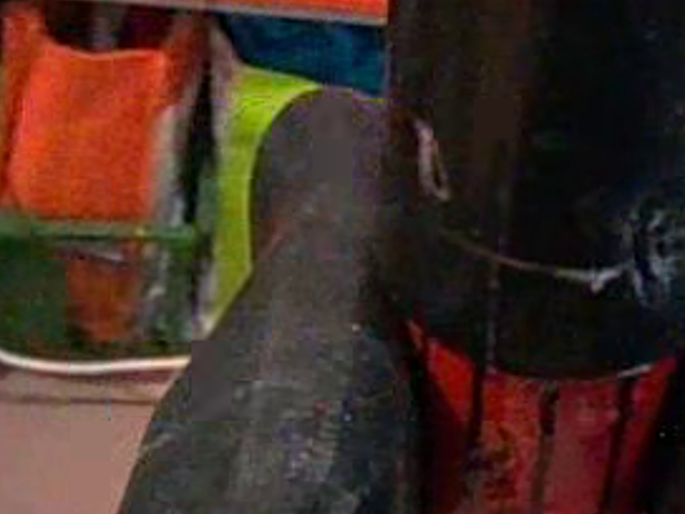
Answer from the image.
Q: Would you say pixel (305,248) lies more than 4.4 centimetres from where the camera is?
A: Yes.
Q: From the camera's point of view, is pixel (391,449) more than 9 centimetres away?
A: No.
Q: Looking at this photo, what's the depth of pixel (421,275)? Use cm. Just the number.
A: 6.5
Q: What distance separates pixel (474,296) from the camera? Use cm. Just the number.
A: 6.2
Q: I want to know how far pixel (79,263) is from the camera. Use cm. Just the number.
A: 88.1
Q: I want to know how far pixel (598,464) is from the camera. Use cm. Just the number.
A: 7.1
